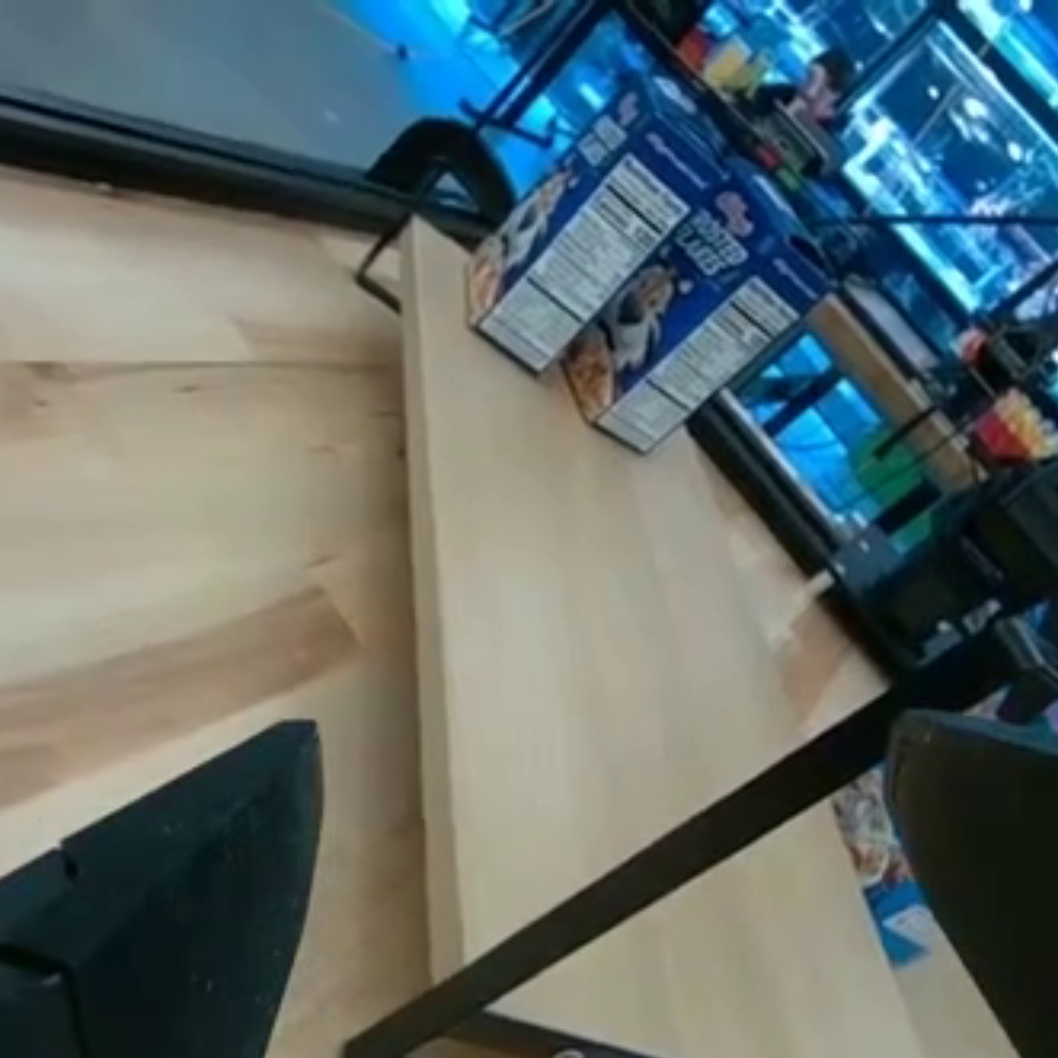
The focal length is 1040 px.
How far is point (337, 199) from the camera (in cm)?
56.4
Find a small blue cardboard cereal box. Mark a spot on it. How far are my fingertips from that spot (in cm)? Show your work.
Where the fingertips would meet: pixel (605, 768), depth ≈ 11.0 cm
Small blue cardboard cereal box: pixel (602, 212), depth ≈ 43.8 cm
Forward = object depth - fingertip depth = 43.8 - 11.0 = 32.8 cm
Right of the fingertips ≈ 3.0 cm
Down from the fingertips ≈ -17.8 cm
Distance = sqrt(forward^2 + right^2 + down^2) = sqrt(32.8^2 + 3.0^2 + (-17.8)^2) = 37.4 cm
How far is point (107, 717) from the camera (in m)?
0.28
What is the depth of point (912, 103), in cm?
349.5
